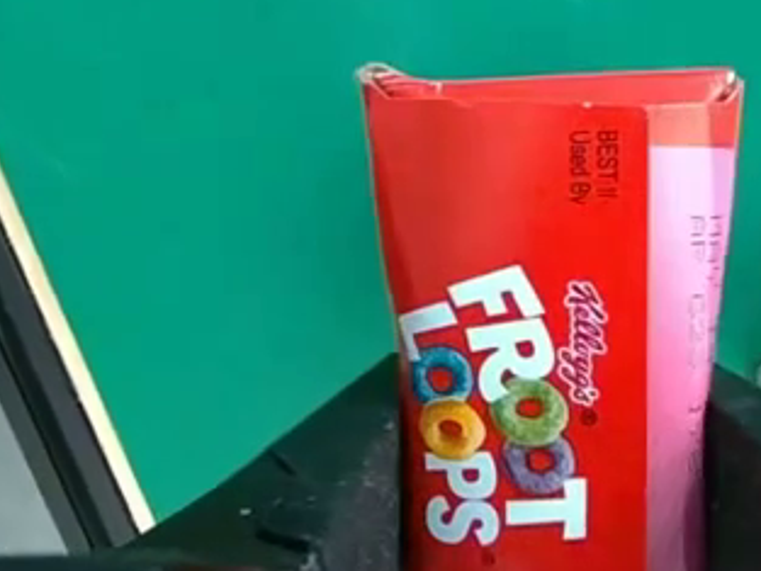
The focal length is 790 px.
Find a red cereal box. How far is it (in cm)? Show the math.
Pixel: (553, 178)
Edges: (402, 383), (706, 387)
Size in pixels = √((706 − 402)² + (387 − 383)²) = 304 px
Real size ≈ 3.3 cm
Depth = focal length × real size ÷ size in pixels = 790 × 3.3 ÷ 304 = 8.6 cm
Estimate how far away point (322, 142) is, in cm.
20.2
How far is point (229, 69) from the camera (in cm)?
20.0
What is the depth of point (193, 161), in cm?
20.2
